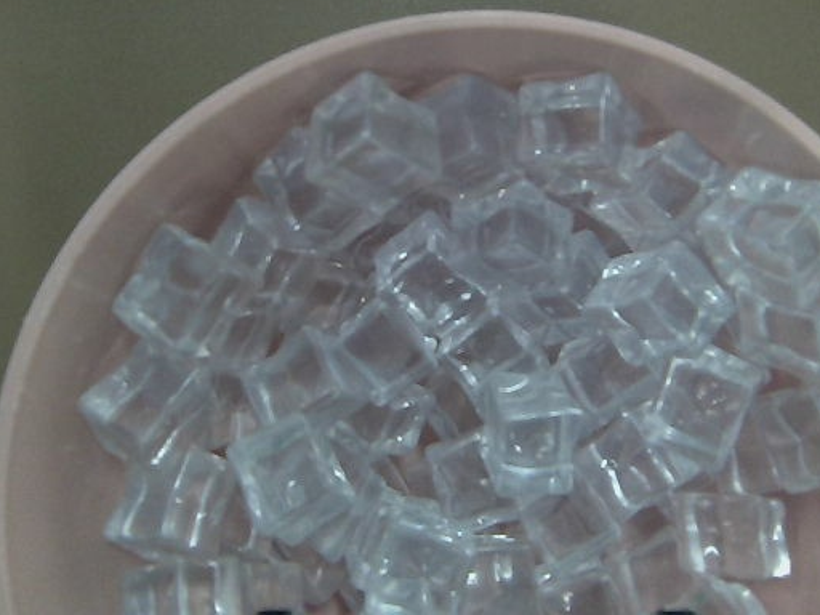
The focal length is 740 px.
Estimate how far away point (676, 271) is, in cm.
17.5
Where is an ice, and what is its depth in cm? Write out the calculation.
Pixel: (775, 237)
Edges: (766, 298), (789, 180)
Apparent size = sqrt((789 - 766)^2 + (298 - 180)^2) = 120 px
Real size: about 2.8 cm
Distance = focal length * real size / apparent size = 740 * 2.8 / 120 = 17.3 cm
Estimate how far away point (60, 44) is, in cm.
24.0
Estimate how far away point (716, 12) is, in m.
0.254
